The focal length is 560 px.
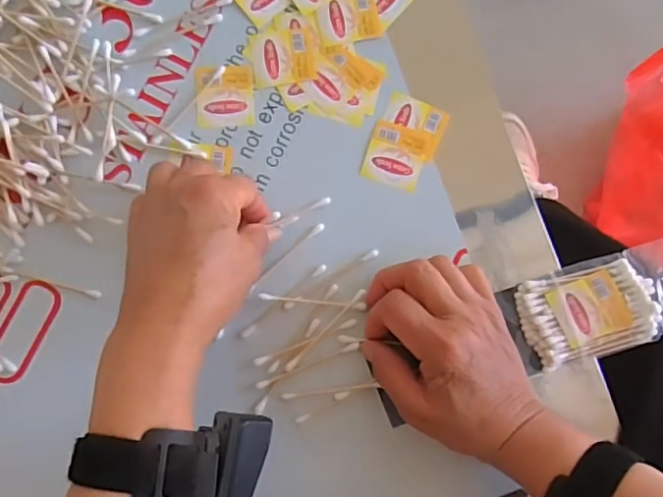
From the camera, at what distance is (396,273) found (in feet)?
1.147

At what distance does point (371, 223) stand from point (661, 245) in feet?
0.632

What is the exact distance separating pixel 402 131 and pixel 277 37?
4.34 inches

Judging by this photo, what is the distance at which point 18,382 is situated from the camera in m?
0.374

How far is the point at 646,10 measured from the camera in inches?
34.46

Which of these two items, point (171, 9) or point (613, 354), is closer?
point (613, 354)

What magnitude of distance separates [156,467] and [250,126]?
0.759 ft

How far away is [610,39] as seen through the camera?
910 mm

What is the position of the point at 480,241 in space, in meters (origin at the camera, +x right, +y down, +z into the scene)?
(0.104, -0.005, 0.385)

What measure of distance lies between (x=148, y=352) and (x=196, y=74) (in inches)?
8.40

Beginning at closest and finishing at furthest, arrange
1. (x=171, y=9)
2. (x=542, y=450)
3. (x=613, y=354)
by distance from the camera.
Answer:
(x=542, y=450) < (x=613, y=354) < (x=171, y=9)

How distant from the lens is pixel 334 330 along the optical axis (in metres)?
0.372

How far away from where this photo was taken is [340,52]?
395 mm

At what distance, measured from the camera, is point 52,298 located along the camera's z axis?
38.2cm

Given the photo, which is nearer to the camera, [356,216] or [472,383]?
[472,383]

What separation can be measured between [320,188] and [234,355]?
4.95 inches

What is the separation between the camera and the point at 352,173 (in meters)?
0.387

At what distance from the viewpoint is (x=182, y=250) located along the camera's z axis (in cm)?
28.8

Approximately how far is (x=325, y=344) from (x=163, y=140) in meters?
0.178

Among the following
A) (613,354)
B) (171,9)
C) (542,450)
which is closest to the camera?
(542,450)

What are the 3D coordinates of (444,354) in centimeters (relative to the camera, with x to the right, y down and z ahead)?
(6.4, 6.0, 31.4)

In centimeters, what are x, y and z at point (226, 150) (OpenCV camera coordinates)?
(-7.2, -6.8, 39.1)

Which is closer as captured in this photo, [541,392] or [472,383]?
[472,383]
